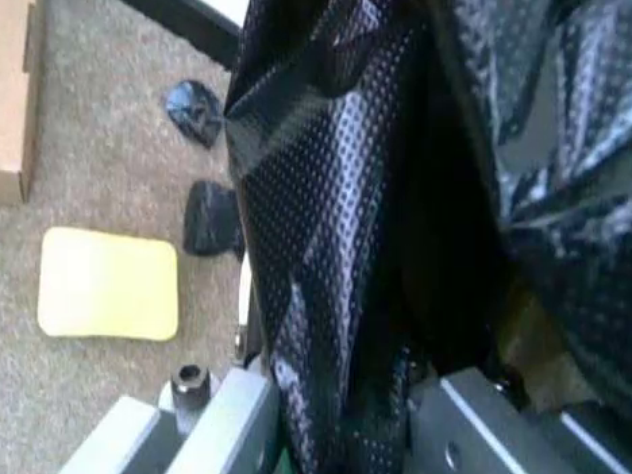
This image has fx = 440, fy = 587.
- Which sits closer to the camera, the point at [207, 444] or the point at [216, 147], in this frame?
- That would be the point at [207, 444].
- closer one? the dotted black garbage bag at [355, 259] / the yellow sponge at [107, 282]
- The dotted black garbage bag is nearer the lens.
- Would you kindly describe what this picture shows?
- A large, shiny black plastic bag with a dotted texture is held open near the gripper, above a brownish-grey floor with a yellow rounded pad, small dark crumpled items and part of a cardboard box.
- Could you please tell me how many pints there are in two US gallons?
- There are 16 US pints in two US gallons.
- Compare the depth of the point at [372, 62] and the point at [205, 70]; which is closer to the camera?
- The nearer one is the point at [372, 62].
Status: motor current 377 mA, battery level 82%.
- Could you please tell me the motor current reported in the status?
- 377 mA
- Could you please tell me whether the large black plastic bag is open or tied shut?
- It is open.
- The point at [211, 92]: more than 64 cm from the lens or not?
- no
